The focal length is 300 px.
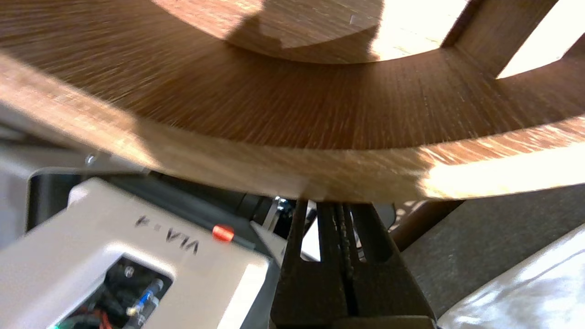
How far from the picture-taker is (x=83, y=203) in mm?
273

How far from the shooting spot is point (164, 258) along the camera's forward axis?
26.1 centimetres

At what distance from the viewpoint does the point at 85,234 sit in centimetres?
24.7

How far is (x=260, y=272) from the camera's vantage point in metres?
0.288

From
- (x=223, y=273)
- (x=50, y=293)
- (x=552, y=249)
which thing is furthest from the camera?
(x=552, y=249)

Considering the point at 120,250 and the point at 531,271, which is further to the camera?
the point at 531,271

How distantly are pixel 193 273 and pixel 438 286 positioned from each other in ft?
1.672

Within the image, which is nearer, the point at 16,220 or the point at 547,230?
the point at 16,220

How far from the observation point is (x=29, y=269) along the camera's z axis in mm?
205

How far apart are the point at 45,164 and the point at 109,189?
6.3cm

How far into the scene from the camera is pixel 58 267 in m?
0.215

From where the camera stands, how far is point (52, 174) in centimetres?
28.9

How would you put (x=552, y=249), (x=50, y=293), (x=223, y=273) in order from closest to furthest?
(x=50, y=293) < (x=223, y=273) < (x=552, y=249)

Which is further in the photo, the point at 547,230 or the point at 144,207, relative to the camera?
the point at 547,230

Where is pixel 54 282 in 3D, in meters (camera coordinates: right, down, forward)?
(-0.168, 0.080, 0.206)

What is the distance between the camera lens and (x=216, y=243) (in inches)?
11.71

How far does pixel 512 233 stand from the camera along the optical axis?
1.590ft

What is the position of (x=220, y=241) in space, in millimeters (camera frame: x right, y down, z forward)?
(-75, 76, 302)

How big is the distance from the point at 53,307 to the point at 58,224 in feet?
0.236

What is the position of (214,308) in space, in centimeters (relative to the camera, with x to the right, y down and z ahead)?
(-6.4, 11.3, 23.6)

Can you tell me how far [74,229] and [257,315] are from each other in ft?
0.589

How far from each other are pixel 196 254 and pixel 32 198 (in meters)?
0.175

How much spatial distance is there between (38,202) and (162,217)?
0.401 feet
